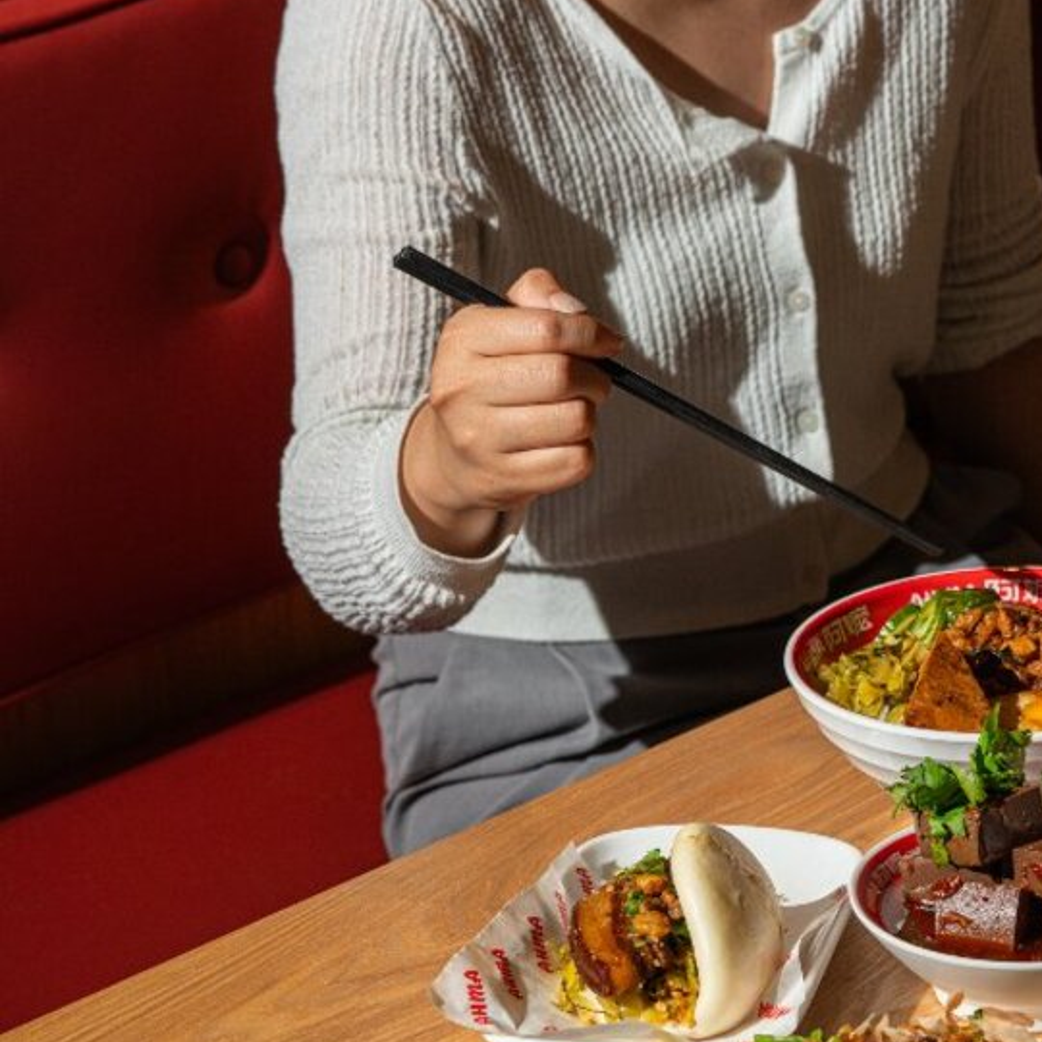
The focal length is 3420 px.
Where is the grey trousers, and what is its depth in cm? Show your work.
Position in the image: (604, 685)
Edge pixels: (384, 772), (1010, 523)
Apparent size = √((1010 − 384)² + (772 − 523)²) = 674 px
Physical size ≈ 32.3 cm
Depth = focal length × physical size / apparent size = 3420 × 32.3 / 674 = 163.9 cm
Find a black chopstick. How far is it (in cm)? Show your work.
Position in the image: (676, 406)
Edge pixels: (398, 255), (942, 552)
Apparent size = √((942 − 398)² + (552 − 255)²) = 620 px
Physical size ≈ 24.7 cm
Depth = focal length × physical size / apparent size = 3420 × 24.7 / 620 = 136.2 cm
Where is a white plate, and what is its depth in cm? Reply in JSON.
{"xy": [805, 932], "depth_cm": 123.3}
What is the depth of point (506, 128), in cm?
155.1
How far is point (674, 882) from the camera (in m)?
1.235
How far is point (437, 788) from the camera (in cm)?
164.4
